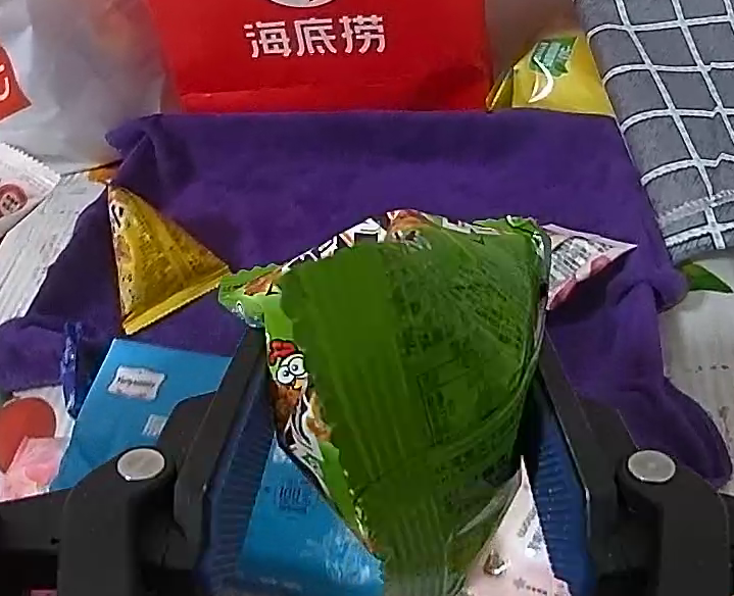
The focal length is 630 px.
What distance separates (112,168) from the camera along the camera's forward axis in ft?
1.54

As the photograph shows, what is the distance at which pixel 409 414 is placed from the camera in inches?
3.34

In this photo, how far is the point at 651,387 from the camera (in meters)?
0.25

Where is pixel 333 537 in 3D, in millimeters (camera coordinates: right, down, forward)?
(-12, 84, 208)

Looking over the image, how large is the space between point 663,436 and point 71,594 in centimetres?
24.2

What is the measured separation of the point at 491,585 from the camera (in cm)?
23.6

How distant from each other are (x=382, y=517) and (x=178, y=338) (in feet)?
0.91

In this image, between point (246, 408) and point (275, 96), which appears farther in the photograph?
point (275, 96)

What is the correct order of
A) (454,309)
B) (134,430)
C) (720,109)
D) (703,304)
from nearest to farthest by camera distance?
(454,309)
(134,430)
(703,304)
(720,109)

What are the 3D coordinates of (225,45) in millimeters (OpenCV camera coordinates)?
(-98, -168, 394)

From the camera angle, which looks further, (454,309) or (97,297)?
(97,297)

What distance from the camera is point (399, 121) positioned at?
401 mm

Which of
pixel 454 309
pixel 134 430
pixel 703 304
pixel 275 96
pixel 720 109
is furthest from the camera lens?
pixel 275 96

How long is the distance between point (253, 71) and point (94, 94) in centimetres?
12.4

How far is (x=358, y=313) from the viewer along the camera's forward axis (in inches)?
3.13

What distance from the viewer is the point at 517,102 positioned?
0.40 m

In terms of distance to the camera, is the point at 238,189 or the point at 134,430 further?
the point at 238,189

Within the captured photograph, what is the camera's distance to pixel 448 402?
0.09 m

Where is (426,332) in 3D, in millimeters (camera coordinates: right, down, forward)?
(8, 5, 85)

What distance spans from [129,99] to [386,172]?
20.6 centimetres

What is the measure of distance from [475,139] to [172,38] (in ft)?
0.72

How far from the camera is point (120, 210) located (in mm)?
333

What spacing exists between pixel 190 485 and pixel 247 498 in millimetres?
16
